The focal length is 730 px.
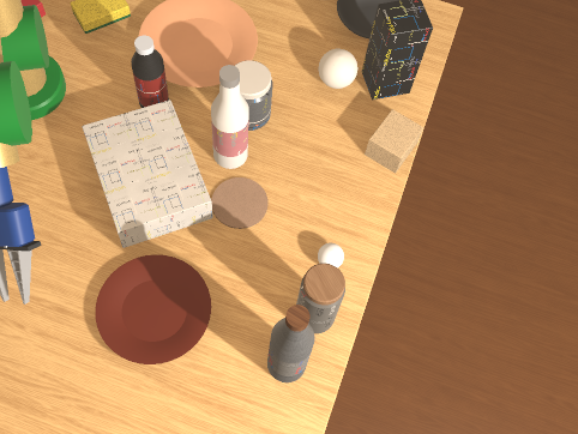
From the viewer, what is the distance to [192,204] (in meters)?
1.16

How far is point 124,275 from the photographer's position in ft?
3.80

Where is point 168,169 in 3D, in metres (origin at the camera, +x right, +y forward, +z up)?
(-0.196, 1.188, 0.077)

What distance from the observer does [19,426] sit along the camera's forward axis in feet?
3.48

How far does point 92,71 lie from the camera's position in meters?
1.34

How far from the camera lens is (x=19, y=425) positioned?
3.478 ft

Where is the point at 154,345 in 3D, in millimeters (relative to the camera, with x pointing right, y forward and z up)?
(-206, 1116, -197)

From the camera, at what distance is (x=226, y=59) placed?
4.476 feet

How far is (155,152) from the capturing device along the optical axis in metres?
1.20

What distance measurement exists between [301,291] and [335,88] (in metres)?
0.45

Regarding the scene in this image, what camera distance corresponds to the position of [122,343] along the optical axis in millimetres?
1110

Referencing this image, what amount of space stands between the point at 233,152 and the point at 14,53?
0.38 meters
